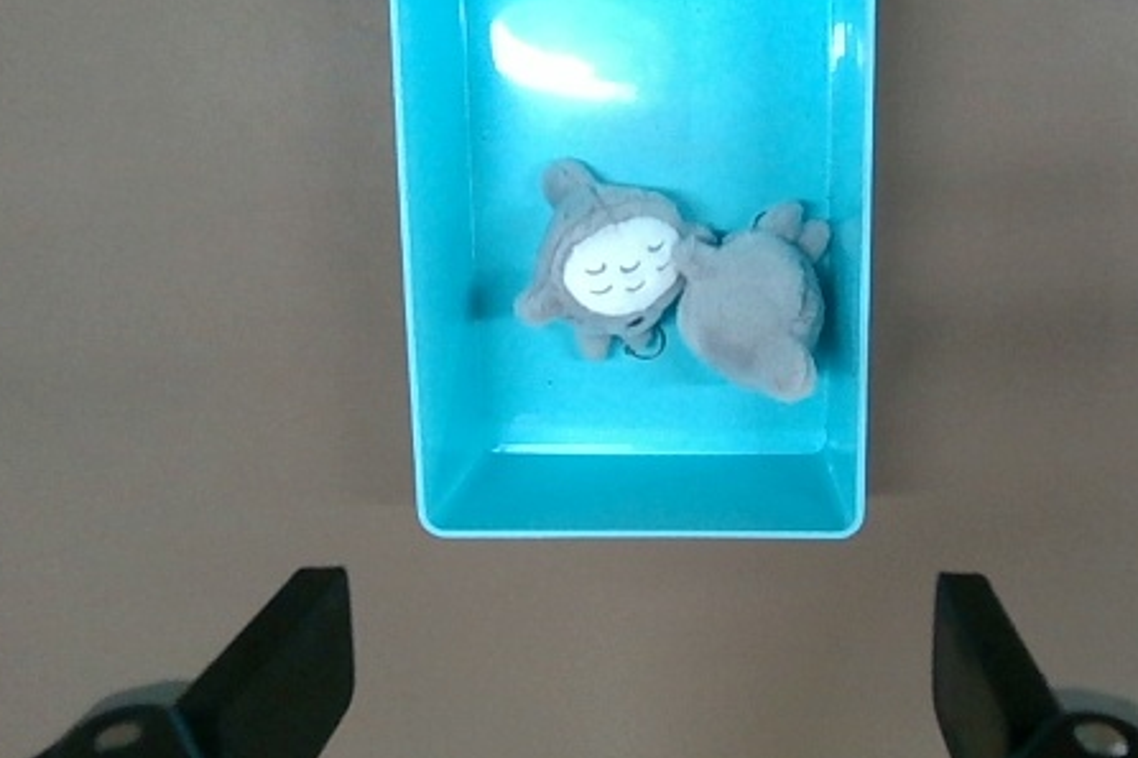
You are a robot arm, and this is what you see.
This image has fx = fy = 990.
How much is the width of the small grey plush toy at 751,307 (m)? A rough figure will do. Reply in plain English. The estimated width of the small grey plush toy at 751,307 is 0.08 metres.
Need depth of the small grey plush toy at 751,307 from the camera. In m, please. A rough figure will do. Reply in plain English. The estimated depth of the small grey plush toy at 751,307 from the camera is 0.54 metres.
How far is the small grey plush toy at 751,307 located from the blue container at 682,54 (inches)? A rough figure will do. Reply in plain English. Taking depth into account, the small grey plush toy at 751,307 and the blue container at 682,54 are 6 inches apart.
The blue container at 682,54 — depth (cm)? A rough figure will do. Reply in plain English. From the viewpoint of this photo, the blue container at 682,54 is 59 centimetres away.
